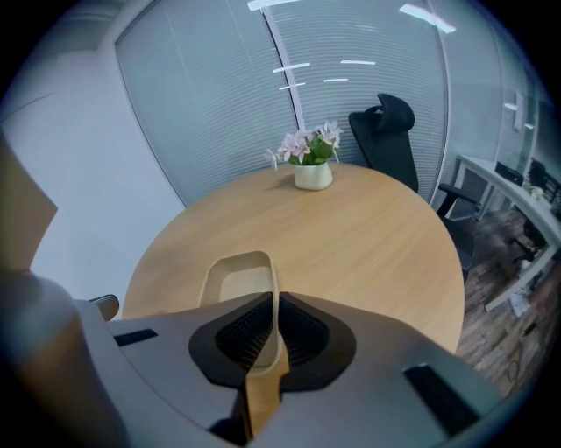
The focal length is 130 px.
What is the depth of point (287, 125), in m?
0.531
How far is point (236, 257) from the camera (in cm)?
20.8
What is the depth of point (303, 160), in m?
0.336
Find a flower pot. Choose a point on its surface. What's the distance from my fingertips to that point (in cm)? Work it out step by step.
Where the fingertips would meet: pixel (274, 288), depth ≈ 10.7 cm
Flower pot: pixel (308, 176), depth ≈ 36.0 cm
Forward = object depth − fingertip depth = 36.0 − 10.7 = 25.3 cm
Right of the fingertips ≈ 8.4 cm
Down from the fingertips ≈ -19.7 cm
Total distance = √(forward² + right² + down²) = √(25.3² + 8.4² + (-19.7)²) = 33.1 cm
